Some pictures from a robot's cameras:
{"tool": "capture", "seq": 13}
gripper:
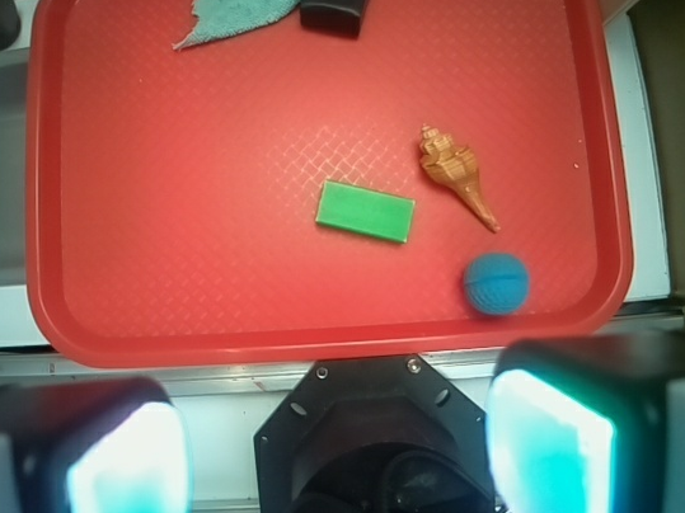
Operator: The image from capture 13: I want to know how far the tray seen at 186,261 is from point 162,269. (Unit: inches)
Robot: approx 0.7 inches
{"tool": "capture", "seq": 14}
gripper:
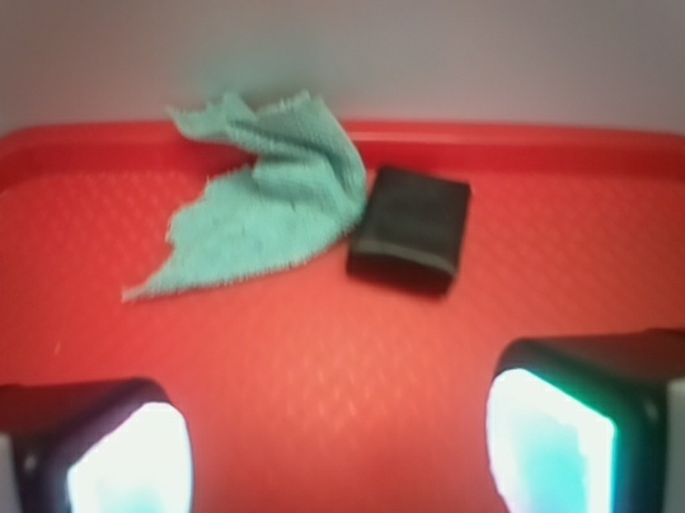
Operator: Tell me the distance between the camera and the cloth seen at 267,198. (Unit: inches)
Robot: The depth is 7.4 inches.
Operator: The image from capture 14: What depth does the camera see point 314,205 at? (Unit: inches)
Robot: It's roughly 7.1 inches from the lens.
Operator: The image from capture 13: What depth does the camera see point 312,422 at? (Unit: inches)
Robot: 10.2 inches or so.
